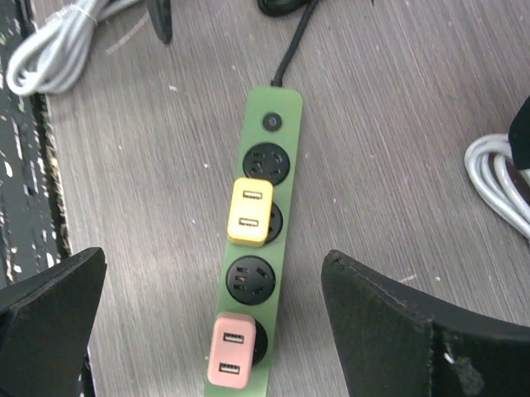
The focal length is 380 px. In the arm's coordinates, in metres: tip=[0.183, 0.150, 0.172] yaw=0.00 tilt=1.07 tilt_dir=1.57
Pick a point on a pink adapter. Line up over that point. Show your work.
Pink adapter: pixel (229, 349)
Going straight down, the gripper lands at: (213, 273)
Gap right in the picture ≈ 0.010 m
Gap up in the picture ≈ -0.048 m
Picture right, in the arm's axes = (cos(yaw), sin(yaw)) = (cos(0.00), sin(0.00)) = (1.000, 0.000)
Picture up, in the arm's axes = (-sin(yaw), cos(yaw)) = (0.000, 1.000)
Move = gap right · picture right + gap up · picture up = 0.010 · (1.000, 0.000) + (-0.048) · (0.000, 1.000) = (0.010, -0.048) m
Target = tip + move = (0.183, 0.150) + (0.010, -0.048) = (0.193, 0.102) m
Distance to move = √(0.010² + (-0.048)²) = 0.049 m
Lined up before the move (within 0.02 m)? 0.049 ≥ 0.02, so no
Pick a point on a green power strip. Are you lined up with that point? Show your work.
Green power strip: pixel (273, 147)
Going straight down, the gripper lands at: (213, 273)
Gap right in the picture ≈ 0.047 m
Gap up in the picture ≈ 0.095 m
Picture right, in the arm's axes = (cos(yaw), sin(yaw)) = (cos(0.00), sin(0.00)) = (1.000, 0.000)
Picture up, in the arm's axes = (-sin(yaw), cos(yaw)) = (0.000, 1.000)
Move = gap right · picture right + gap up · picture up = 0.047 · (1.000, 0.000) + 0.095 · (0.000, 1.000) = (0.047, 0.095) m
Target = tip + move = (0.183, 0.150) + (0.047, 0.095) = (0.230, 0.245) m
Distance to move = √(0.047² + 0.095²) = 0.106 m
Lined up (within 0.02 m)? 0.106 ≥ 0.02, so no
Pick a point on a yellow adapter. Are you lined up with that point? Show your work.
Yellow adapter: pixel (251, 212)
Going straight down, the gripper lands at: (213, 273)
Gap right in the picture ≈ 0.024 m
Gap up in the picture ≈ 0.035 m
Picture right, in the arm's axes = (cos(yaw), sin(yaw)) = (cos(0.00), sin(0.00)) = (1.000, 0.000)
Picture up, in the arm's axes = (-sin(yaw), cos(yaw)) = (0.000, 1.000)
Move = gap right · picture right + gap up · picture up = 0.024 · (1.000, 0.000) + 0.035 · (0.000, 1.000) = (0.024, 0.035) m
Target = tip + move = (0.183, 0.150) + (0.024, 0.035) = (0.207, 0.185) m
Distance to move = √(0.024² + 0.035²) = 0.042 m
Lined up (within 0.02 m)? 0.042 ≥ 0.02, so no
